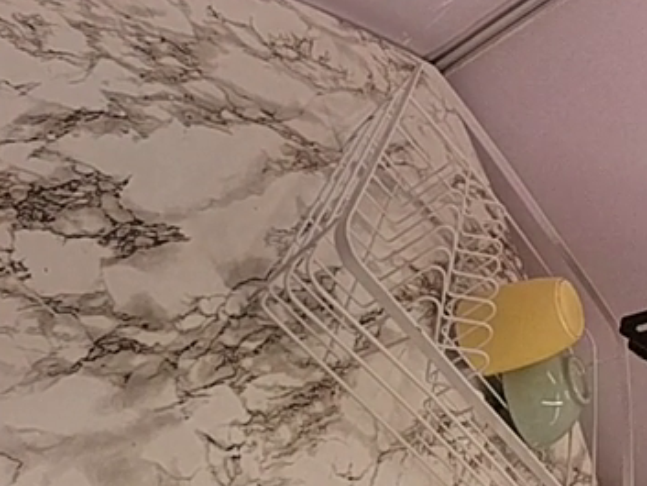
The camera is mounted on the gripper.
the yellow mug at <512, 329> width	7.8 cm
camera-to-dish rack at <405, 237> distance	61.8 cm
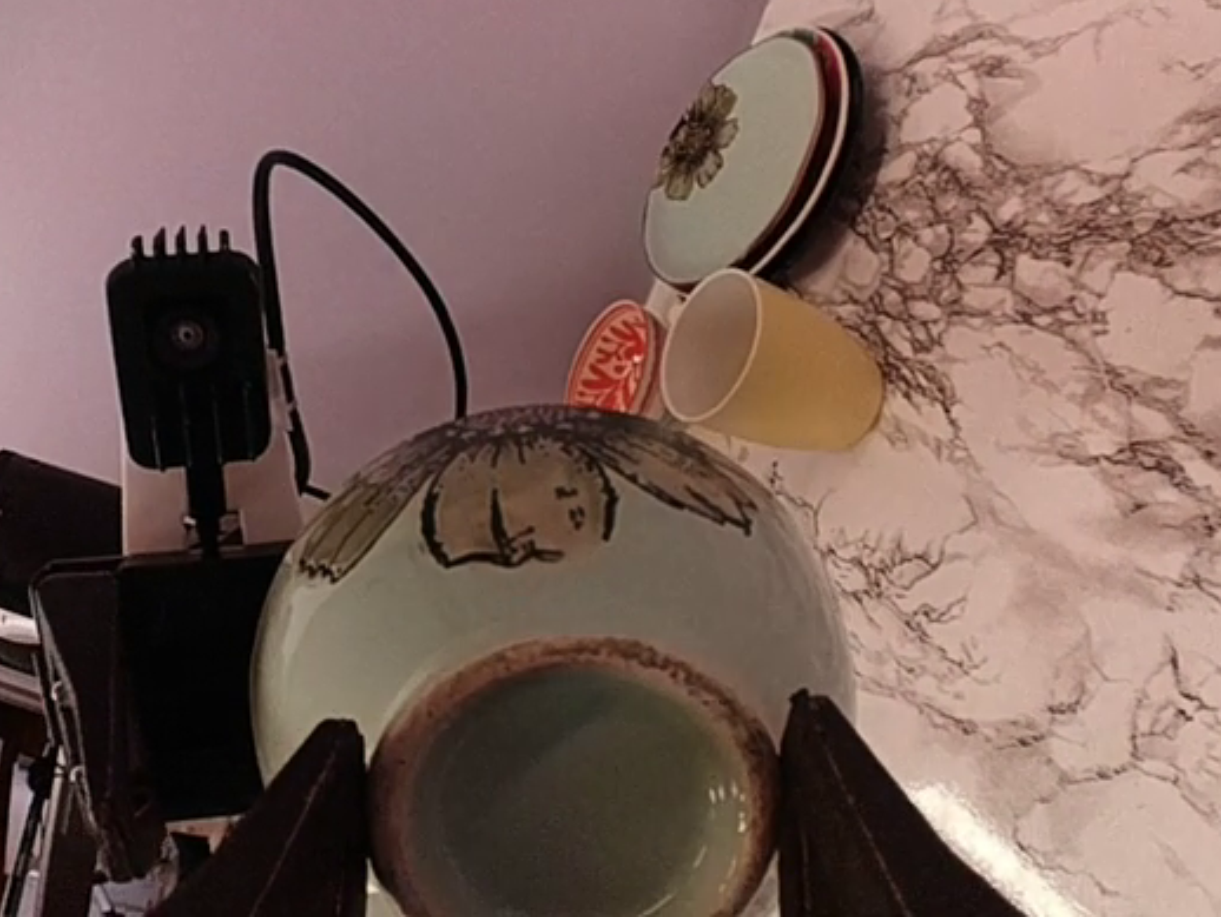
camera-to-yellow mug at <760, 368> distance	36.7 cm
